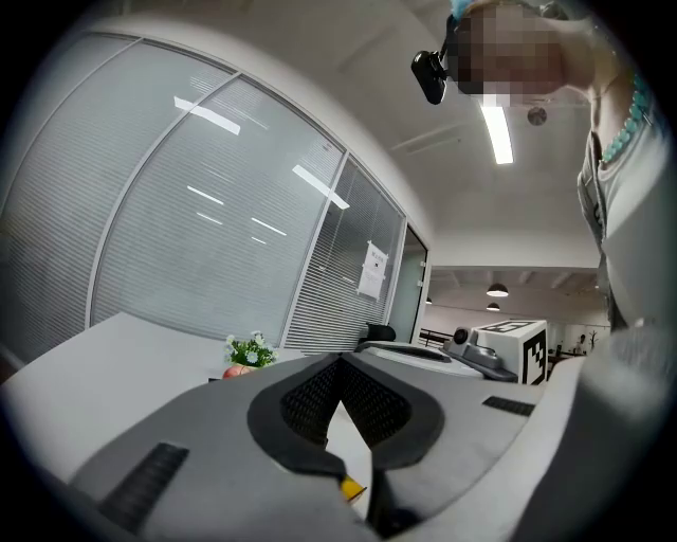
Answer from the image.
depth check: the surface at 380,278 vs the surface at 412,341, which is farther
surface at 412,341
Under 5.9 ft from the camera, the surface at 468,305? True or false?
False.
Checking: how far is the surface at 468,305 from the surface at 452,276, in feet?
3.7
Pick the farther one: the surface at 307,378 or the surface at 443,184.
surface at 443,184
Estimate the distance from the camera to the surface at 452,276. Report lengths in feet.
14.2
